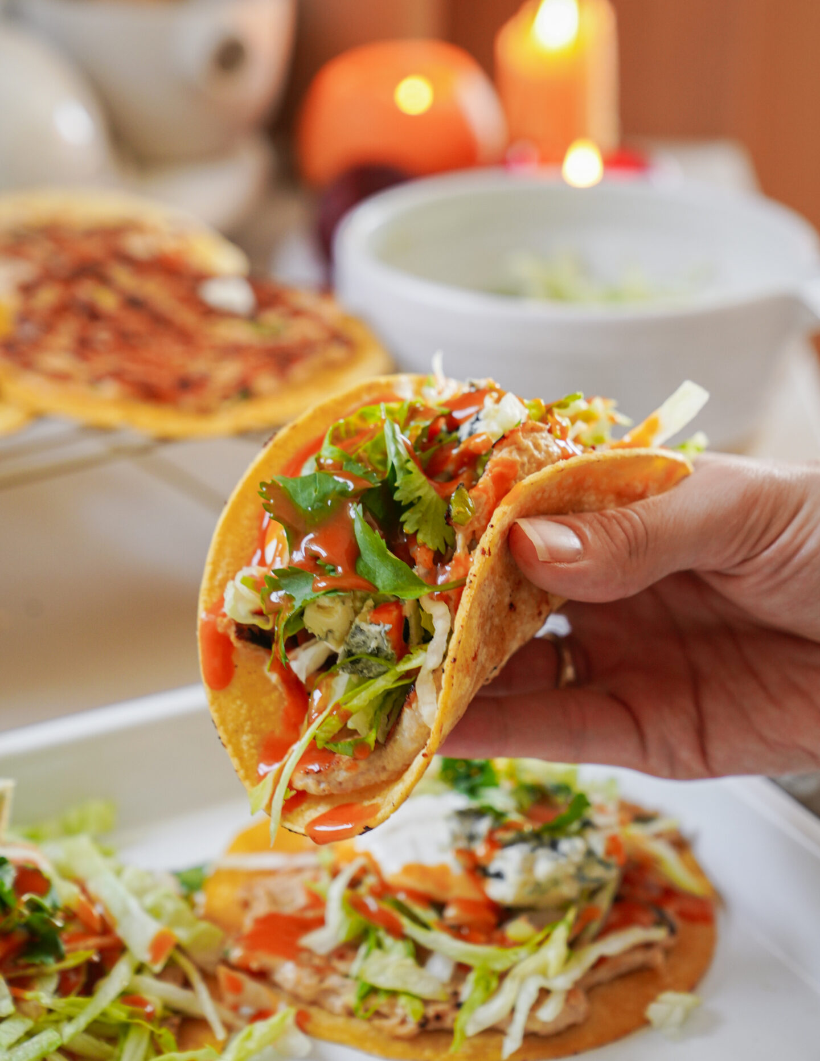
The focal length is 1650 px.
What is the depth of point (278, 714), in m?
0.363
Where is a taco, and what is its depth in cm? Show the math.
Location: (394, 580)
Opposite edges: (237, 770), (687, 384)
Span in the image = sqrt((687 - 237)^2 + (770 - 384)^2) = 593 px
True span: about 12.5 cm
Depth = focal length * true span / span in the image = 1650 * 12.5 / 593 = 34.8 cm
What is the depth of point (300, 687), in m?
0.357
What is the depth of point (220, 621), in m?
0.357
